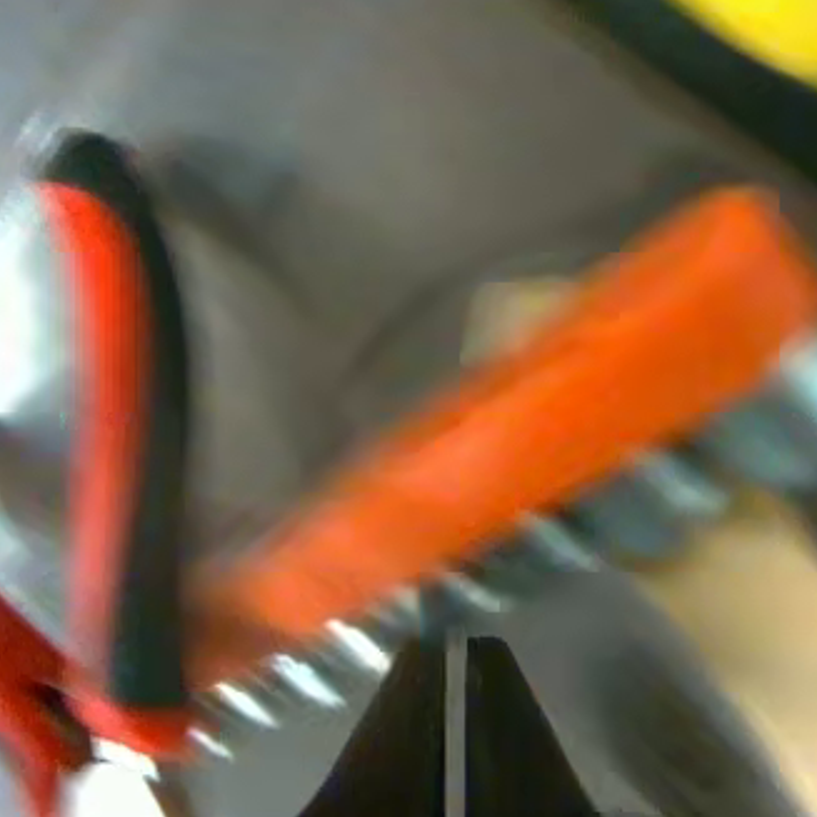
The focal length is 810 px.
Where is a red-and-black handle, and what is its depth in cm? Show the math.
Pixel: (136, 396)
Edges: (106, 138), (142, 749)
Span in the image = sqrt((142 - 106)**2 + (749 - 138)**2) = 612 px
True span ~ 8.2 cm
Distance = focal length * true span / span in the image = 810 * 8.2 / 612 = 10.9 cm
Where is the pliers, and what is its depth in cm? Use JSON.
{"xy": [13, 670], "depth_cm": 11.2}
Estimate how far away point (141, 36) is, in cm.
12.2
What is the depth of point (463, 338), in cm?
11.5
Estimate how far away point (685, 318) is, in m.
0.076
